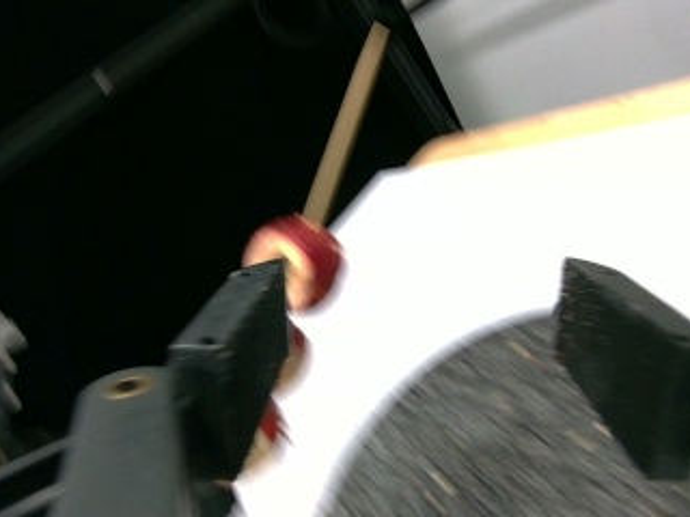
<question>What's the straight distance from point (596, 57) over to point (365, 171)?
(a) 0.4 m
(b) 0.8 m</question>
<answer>(b) 0.8 m</answer>
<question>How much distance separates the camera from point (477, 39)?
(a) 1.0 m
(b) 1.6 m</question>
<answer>(b) 1.6 m</answer>
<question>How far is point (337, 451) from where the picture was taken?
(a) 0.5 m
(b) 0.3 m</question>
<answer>(b) 0.3 m</answer>
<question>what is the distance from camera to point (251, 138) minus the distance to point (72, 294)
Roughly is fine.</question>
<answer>0.2 m.</answer>
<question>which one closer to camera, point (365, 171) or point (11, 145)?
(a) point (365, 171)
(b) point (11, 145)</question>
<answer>(b) point (11, 145)</answer>
